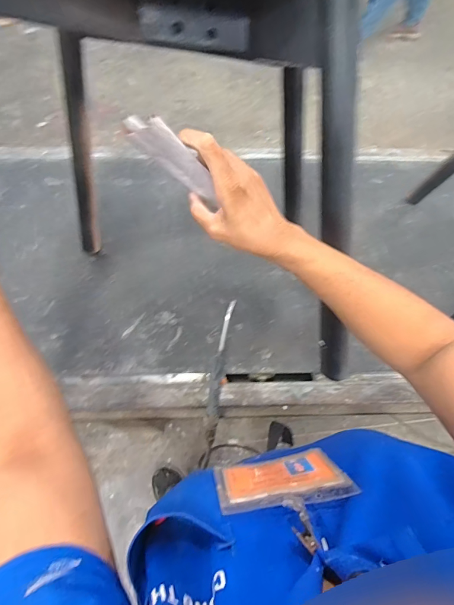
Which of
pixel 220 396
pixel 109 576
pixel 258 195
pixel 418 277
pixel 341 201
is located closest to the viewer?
pixel 109 576

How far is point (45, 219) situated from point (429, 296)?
0.965m

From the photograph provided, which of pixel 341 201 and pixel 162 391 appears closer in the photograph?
pixel 341 201

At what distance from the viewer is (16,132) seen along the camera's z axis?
6.186ft

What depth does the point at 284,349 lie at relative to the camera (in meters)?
0.738

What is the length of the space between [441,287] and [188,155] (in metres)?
0.752

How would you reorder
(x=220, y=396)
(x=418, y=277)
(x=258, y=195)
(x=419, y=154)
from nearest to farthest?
(x=258, y=195) → (x=220, y=396) → (x=418, y=277) → (x=419, y=154)

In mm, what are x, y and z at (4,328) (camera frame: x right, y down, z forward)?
(-191, 23, 297)

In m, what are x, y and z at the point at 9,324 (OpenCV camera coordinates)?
(-0.193, 0.019, 0.308)

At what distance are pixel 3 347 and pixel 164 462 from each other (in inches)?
45.42

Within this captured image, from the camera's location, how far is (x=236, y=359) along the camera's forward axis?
0.731 meters

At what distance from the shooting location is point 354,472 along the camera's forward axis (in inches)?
10.79

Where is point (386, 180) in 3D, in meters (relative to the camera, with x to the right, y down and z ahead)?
(0.429, -0.329, 0.930)

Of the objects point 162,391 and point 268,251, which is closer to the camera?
point 268,251

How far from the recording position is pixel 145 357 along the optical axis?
28.10 inches

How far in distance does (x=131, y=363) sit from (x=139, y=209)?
0.402 m

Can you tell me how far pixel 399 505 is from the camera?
229 millimetres

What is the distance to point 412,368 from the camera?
1.138ft

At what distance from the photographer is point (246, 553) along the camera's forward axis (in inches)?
8.46

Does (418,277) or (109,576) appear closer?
(109,576)

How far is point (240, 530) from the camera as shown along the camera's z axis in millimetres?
228

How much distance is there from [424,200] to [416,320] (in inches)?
28.18

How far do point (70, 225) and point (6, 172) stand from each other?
0.696ft
